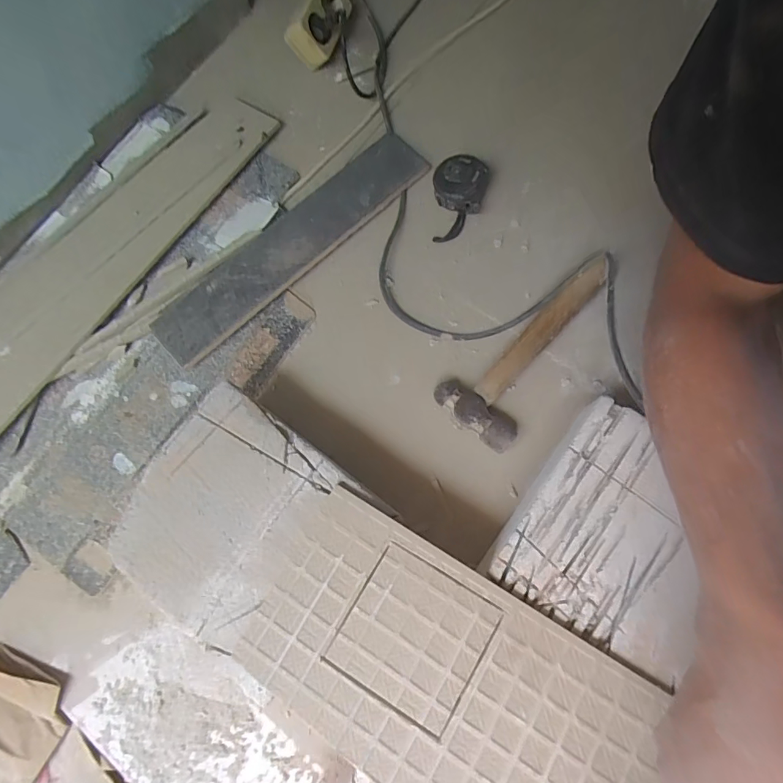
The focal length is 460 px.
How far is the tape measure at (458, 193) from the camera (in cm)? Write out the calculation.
Opposite edges: (457, 154), (457, 237)
Real size across the line of sight ≈ 10.2 cm
Size in the image = 237 - 154 = 83 px
Depth = focal length * real size / size in the image = 460 * 10.2 / 83 = 56.5 cm
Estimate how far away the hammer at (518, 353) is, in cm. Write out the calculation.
Opposite edges: (435, 401), (609, 263)
Real size across the line of sight ≈ 24.8 cm
Size in the image = sqrt((609 - 435)^2 + (401 - 263)^2) = 222 px
Depth = focal length * real size / size in the image = 460 * 24.8 / 222 = 51.4 cm
